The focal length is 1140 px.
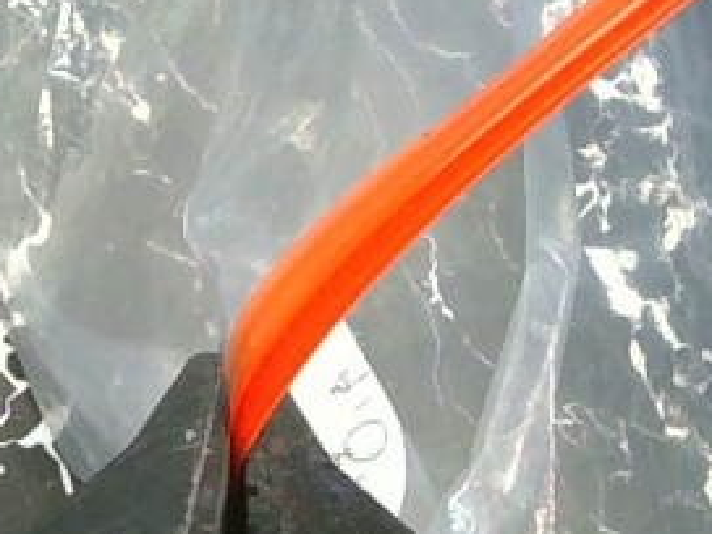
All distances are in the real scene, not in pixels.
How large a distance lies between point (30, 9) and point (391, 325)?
14.6 centimetres

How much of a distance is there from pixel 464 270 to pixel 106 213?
115 mm

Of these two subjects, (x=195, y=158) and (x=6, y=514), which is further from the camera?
(x=195, y=158)

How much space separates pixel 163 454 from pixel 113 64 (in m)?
0.249

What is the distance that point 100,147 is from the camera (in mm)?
333

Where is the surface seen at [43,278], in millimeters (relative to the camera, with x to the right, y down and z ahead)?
(-91, 3, 322)

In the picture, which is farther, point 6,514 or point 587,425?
point 587,425

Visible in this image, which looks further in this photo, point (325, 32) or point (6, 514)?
point (325, 32)

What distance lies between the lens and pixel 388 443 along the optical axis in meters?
0.351

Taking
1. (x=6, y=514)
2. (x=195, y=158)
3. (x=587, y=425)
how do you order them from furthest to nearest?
(x=587, y=425) > (x=195, y=158) > (x=6, y=514)

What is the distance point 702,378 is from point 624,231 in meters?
0.056

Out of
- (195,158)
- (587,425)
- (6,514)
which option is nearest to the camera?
(6,514)

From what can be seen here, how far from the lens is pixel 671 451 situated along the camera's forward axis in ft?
1.258

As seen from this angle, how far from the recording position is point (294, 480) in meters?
0.103

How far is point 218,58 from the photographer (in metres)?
0.348

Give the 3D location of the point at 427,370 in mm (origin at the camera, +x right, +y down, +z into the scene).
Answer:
(21, 32, 358)

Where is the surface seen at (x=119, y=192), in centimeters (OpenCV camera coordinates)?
(-7.1, -2.2, 33.3)

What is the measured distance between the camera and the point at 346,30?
364 millimetres

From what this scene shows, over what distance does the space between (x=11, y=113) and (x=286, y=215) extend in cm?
8.8

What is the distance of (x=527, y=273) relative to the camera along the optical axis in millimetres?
374

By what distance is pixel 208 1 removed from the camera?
1.147ft

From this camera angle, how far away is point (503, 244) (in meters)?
0.373

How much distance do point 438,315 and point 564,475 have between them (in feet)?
0.215
